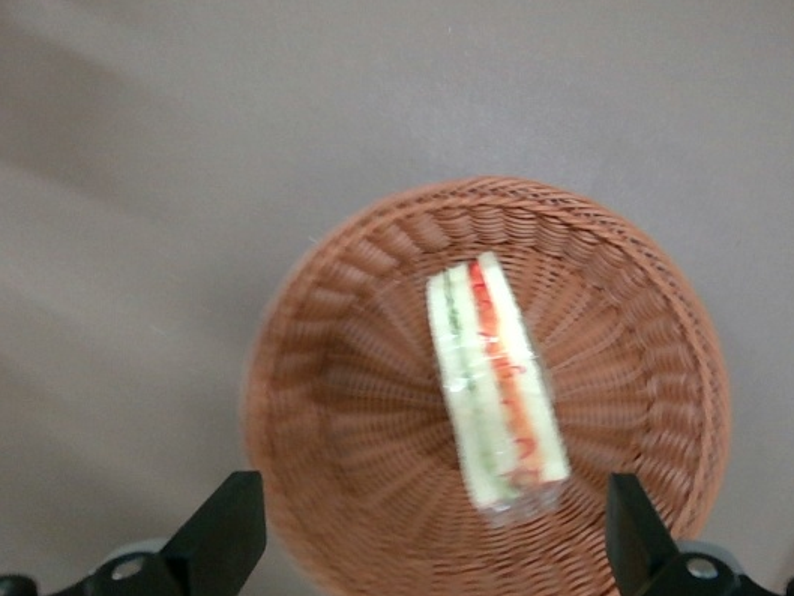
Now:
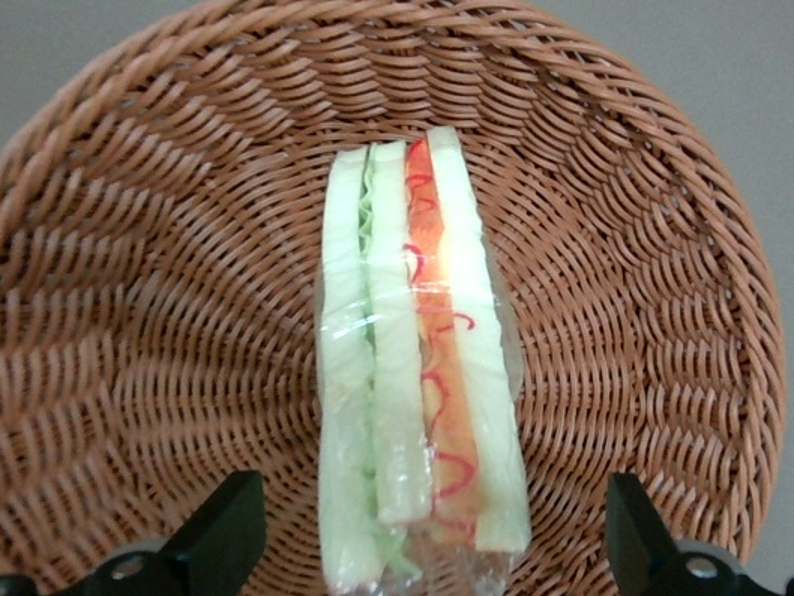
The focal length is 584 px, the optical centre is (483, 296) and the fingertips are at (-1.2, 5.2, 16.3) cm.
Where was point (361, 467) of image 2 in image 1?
[479, 452]
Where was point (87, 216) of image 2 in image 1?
[299, 342]
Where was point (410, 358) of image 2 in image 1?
[494, 395]
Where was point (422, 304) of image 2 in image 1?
[494, 365]
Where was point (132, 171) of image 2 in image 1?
[318, 312]
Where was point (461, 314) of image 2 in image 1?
[516, 366]
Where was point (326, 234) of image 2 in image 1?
[433, 331]
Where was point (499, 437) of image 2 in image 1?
[546, 426]
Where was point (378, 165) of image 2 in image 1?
[454, 284]
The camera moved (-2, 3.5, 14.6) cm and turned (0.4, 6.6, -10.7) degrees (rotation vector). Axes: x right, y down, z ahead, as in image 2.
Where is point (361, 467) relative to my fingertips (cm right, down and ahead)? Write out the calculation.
Same point in image 1: (479, 452)
Lens distortion: small
With the camera's turn undone = (479, 452) rotated by (-0.4, -6.6, 10.7) degrees = (382, 448)
Shift in x = 382 - 361 = 21 px
Pixels from centre = 382 - 483 = -101 px
Depth = (focal length * move right - pixels from centre * move ahead) / shift = (584 * (-2) - (-101) * 14.6) / 21 = (-1168 - (-1474.6)) / 21 = 306.6 / 21 = 14.6 cm
Right of the camera = (x - centre x) * depth / focal length = (361 - 483) * 14.6 / 584 = -3.1 cm
Down from the camera = (y - centre y) * depth / focal length = (467 - 296) * 14.6 / 584 = 4.3 cm
From the fingertips = (right, down, depth) - fingertips = (-3.1, 4.3, 14.6) - (-1.2, 5.2, 16.3) = (-1.9, -0.9, -1.7) cm
Between the fingers? maybe
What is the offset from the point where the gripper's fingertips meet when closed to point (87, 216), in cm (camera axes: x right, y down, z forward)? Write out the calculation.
Same point in image 1: (299, 342)
Lens distortion: small
With the camera's turn undone = (299, 342) rotated by (-0.4, -6.6, 10.7) degrees = (216, 305)
Shift in x = 216 - 87 = 129 px
Pixels from centre = 216 - 483 = -267 px
Depth = (focal length * move right - pixels from centre * move ahead) / shift = (584 * (-2) - (-267) * 14.6) / 129 = (-1168 - (-3898.2)) / 129 = 2730.2 / 129 = 21.2 cm
Right of the camera = (x - centre x) * depth / focal length = (87 - 483) * 21.2 / 584 = -14.4 cm
Down from the camera = (y - centre y) * depth / focal length = (216 - 296) * 21.2 / 584 = -2.9 cm
From the fingertips = (right, down, depth) - fingertips = (-14.4, -2.9, 21.2) - (-1.2, 5.2, 16.3) = (-13.2, -8.1, 4.9) cm
Between the fingers? no
